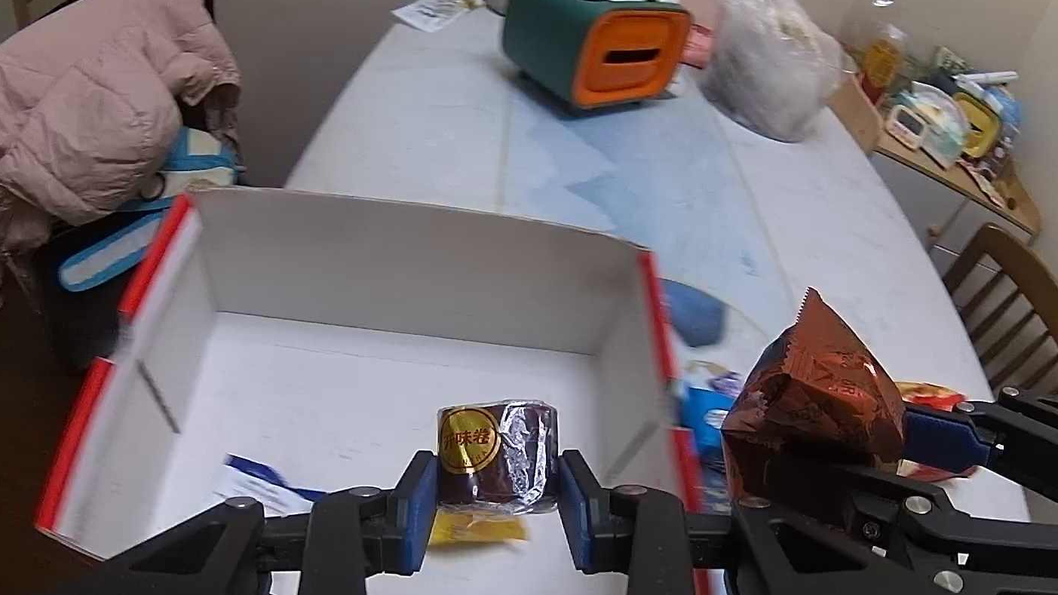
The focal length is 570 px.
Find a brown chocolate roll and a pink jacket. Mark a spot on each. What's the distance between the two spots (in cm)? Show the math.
Brown chocolate roll: at (496, 448), depth ≈ 14.3 cm
Pink jacket: at (69, 115), depth ≈ 60.4 cm
Difference across the image ≈ 71.3 cm
Depth difference = 60.4 - 14.3 = 46.1 cm
Distance = √(difference across the image² + depth difference²) = √(71.3² + 46.1²) = 84.9 cm
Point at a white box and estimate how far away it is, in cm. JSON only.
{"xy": [299, 332], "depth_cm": 36.6}
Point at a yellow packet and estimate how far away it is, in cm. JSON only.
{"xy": [455, 533], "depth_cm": 28.1}
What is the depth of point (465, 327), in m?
0.38
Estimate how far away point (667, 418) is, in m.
0.26
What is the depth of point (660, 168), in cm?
58.2
